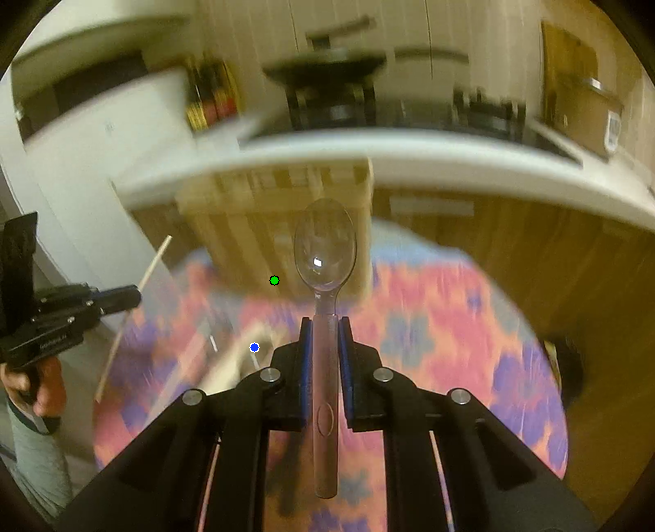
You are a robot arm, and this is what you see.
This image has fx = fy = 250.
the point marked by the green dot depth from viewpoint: 274mm
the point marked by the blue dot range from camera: 258mm
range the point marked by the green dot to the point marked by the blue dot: 78mm
